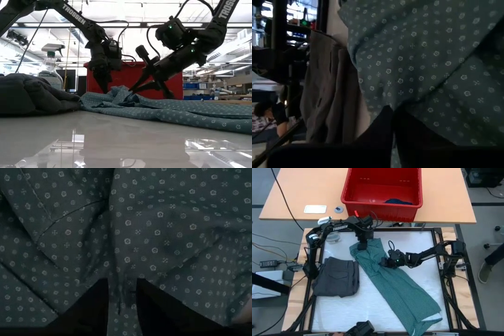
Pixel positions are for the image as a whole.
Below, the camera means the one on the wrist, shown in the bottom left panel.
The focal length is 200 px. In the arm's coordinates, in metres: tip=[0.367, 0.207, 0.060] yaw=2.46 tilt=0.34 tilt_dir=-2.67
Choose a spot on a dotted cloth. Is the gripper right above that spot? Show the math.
Dotted cloth: at (156, 221)
Going straight down, the gripper lands at: (115, 277)
Error right in the picture ≈ 0.032 m
Error up in the picture ≈ 0.041 m
Picture right, in the arm's axes = (cos(yaw), sin(yaw)) = (cos(2.46), sin(2.46)) = (-0.777, 0.630)
Picture up, in the arm's axes = (-sin(yaw), cos(yaw)) = (-0.630, -0.777)
Move = error right × picture right + error up × picture up = 0.032 × (-0.777, 0.630) + 0.041 × (-0.630, -0.777) = (-0.051, -0.012) m
New position = tip + move = (0.367, 0.207) + (-0.051, -0.012) = (0.316, 0.195) m
Distance to move = √((-0.051)² + (-0.012)²) = 0.052 m
Lined up (within 0.02 m)? 0.052 ≥ 0.02, so no
